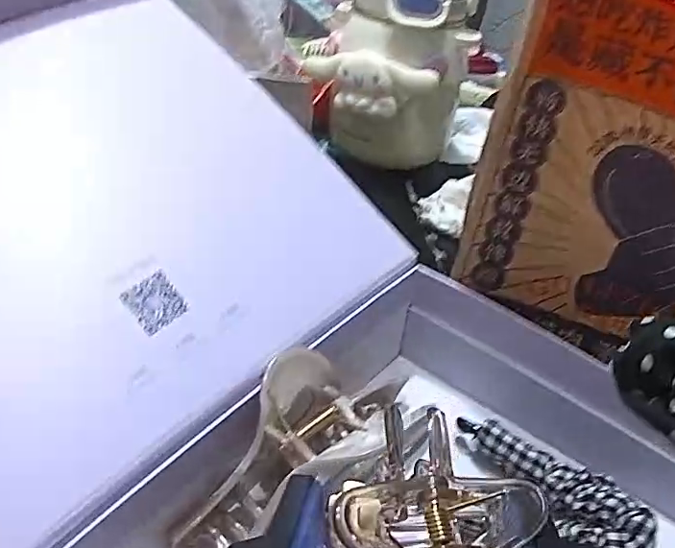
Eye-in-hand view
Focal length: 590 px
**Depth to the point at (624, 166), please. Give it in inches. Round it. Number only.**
8

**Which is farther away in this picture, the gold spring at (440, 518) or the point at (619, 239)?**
point at (619, 239)

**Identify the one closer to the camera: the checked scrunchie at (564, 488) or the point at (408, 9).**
checked scrunchie at (564, 488)

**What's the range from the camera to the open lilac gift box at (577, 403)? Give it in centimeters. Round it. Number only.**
23

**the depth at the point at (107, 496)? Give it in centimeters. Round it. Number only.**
16

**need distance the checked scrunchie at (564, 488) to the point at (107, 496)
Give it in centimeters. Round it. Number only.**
17

